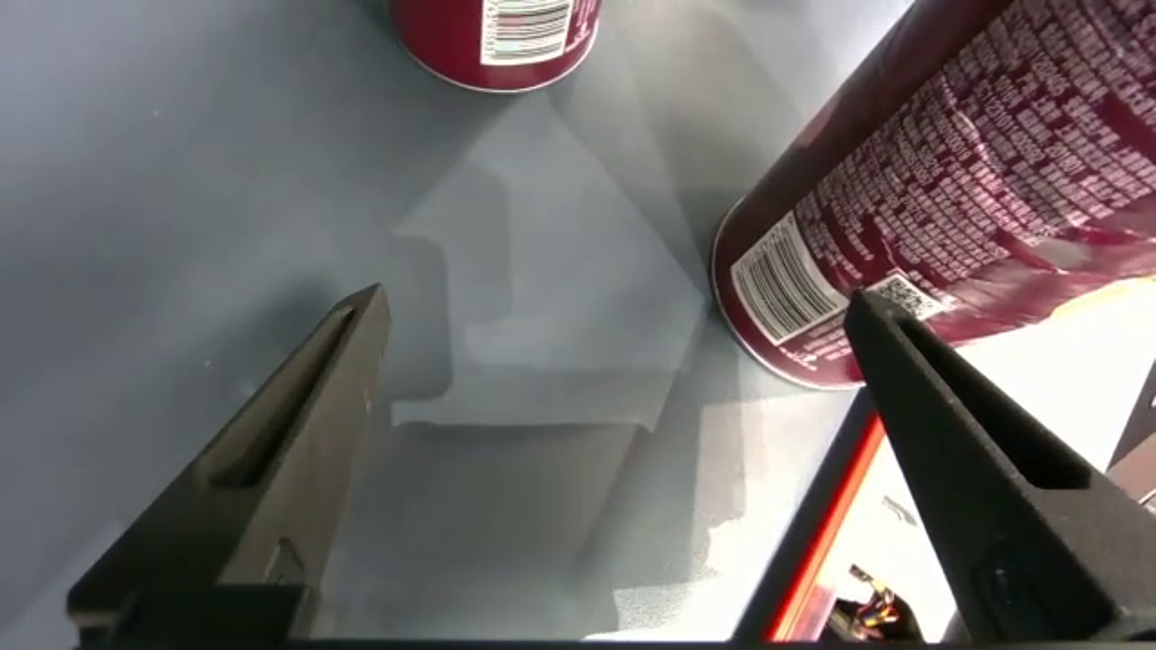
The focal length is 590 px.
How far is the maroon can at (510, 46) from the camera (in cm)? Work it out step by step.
Real span ≈ 5.3 cm
Edge pixels: (405, 46), (591, 46)
Apparent span = 591 - 405 = 186 px
Depth = focal length · real span / apparent span = 590 · 5.3 / 186 = 16.8 cm
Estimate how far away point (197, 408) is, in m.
0.139
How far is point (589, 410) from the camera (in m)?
0.152
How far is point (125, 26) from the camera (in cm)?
16.3
